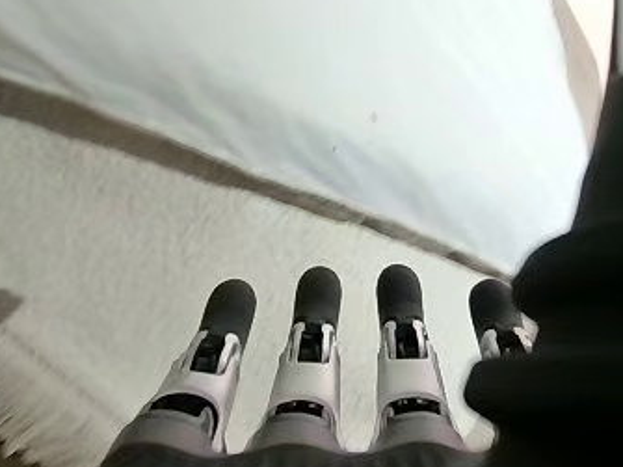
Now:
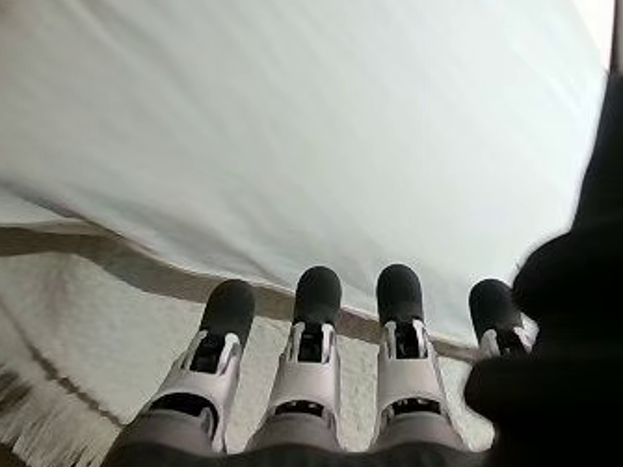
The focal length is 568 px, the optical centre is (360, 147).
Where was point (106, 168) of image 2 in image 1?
out of view
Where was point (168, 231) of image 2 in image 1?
out of view
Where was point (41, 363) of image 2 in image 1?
out of view
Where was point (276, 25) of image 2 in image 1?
out of view
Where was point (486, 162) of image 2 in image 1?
[372, 22]
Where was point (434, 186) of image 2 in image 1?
[298, 31]
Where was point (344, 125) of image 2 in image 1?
out of view
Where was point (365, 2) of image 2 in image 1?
out of view
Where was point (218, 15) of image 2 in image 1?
out of view
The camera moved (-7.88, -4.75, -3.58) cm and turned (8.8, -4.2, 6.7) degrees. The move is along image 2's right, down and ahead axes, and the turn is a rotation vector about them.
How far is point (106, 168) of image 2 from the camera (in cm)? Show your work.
Match in image 1: out of view, so can't triangulate
Depth ≈ 35.2 cm
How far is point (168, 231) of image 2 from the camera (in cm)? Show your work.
Match in image 1: out of view, so can't triangulate
Depth ≈ 36.0 cm
